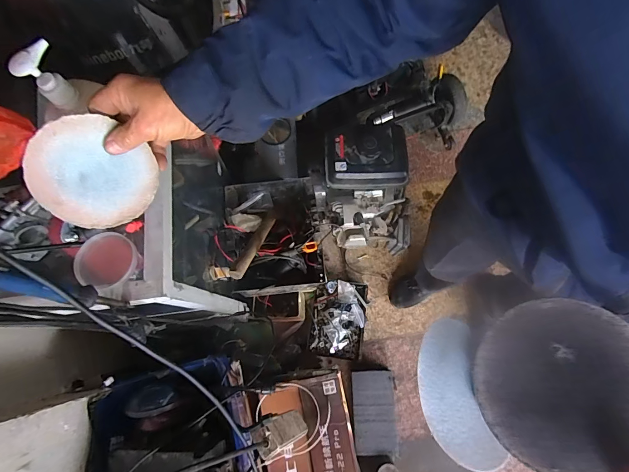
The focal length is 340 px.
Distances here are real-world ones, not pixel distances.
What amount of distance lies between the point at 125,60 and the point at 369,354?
3.518ft

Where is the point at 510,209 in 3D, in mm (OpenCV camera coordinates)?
(212, -28, 363)

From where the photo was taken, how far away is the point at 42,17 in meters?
0.435

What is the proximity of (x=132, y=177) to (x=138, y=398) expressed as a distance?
0.437 m

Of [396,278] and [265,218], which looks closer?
[265,218]

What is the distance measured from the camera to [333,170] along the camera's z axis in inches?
38.41

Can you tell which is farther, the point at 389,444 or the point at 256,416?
the point at 389,444

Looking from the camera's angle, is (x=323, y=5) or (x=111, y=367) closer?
(x=323, y=5)

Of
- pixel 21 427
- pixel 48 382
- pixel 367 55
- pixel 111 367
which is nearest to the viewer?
pixel 367 55

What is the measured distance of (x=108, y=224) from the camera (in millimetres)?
369

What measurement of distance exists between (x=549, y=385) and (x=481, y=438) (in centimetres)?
7.7

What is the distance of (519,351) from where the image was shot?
0.806ft

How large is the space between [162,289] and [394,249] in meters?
0.773

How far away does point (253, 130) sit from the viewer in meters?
0.364

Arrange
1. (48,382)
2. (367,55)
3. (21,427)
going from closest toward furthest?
(367,55), (21,427), (48,382)

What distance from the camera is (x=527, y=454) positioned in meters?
0.230

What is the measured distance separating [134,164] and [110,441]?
553mm

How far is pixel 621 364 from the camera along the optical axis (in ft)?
0.761

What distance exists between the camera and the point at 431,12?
0.246m

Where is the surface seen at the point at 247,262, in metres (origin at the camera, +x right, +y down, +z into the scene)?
(-0.159, 0.063, 0.794)

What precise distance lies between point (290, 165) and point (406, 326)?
2.326 ft

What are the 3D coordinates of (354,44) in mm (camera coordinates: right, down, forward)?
(37, -181, 317)

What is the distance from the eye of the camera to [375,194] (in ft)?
3.466
